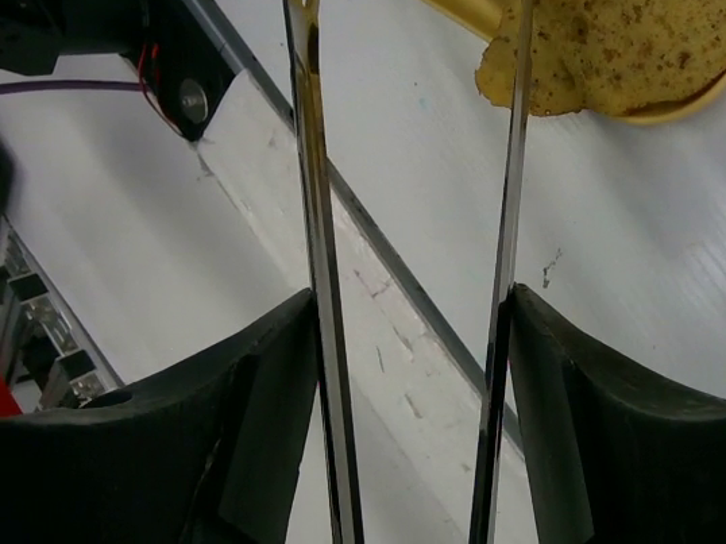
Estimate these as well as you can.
Prompt: Lateral offset, tool tip to the bread at (x=649, y=11)?
Response: I need to move sideways to line up with the bread at (x=649, y=11), and the move is 7.6 cm to the right.

Prompt: Given the gripper's current pointing direction, how far ahead of the fingertips is the bread at (x=649, y=11)?
Response: The bread at (x=649, y=11) lies ahead of the gripper tips, along the gripper axis, by 8.3 cm.

